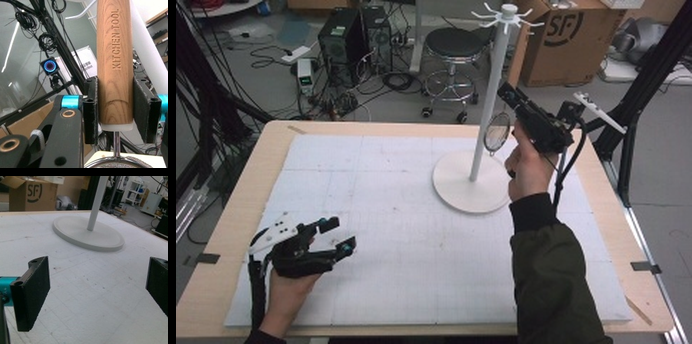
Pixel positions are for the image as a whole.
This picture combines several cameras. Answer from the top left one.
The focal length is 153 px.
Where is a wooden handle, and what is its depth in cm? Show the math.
Location: (114, 63)
Opposite edges: (97, 62), (132, 61)
Size in pixels = sqrt((132 - 97)**2 + (62 - 61)**2) = 35 px
Physical size ~ 2.4 cm
Distance from the camera = focal length * physical size / size in pixels = 153 * 2.4 / 35 = 10.5 cm
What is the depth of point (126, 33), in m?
0.105
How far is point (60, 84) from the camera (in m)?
1.418
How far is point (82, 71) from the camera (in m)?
1.485
